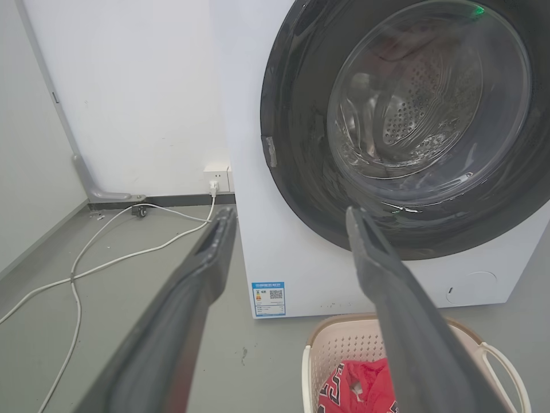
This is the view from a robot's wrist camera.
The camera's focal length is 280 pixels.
Question: Estimate the depth separation of the wall socket seen at x=216, y=172 relative to the surface at x=388, y=156.
a) 68.0 cm b) 28.4 cm c) 43.9 cm d) 18.3 cm
Answer: a)

Question: What is the distance between the camera and the surface at x=537, y=35?
a) 10.0 cm b) 31.2 cm c) 17.7 cm d) 55.1 cm
Answer: b)

Question: What's the distance to the surface at x=272, y=390 from the camera position?
a) 56.0 cm b) 229.6 cm c) 465.0 cm d) 113.4 cm
Answer: a)

Question: Which is the more faraway one, the surface at x=522, y=301 or the surface at x=144, y=225?
a) the surface at x=144, y=225 b) the surface at x=522, y=301
Answer: a)

Question: Depth of the surface at x=239, y=174 minus depth of the surface at x=253, y=19?
a) 11.7 cm b) 5.9 cm
Answer: a)

Question: Kindly provide the distance between the wall socket seen at x=216, y=172 and the surface at x=537, y=35.
a) 190.1 cm b) 101.8 cm
Answer: b)

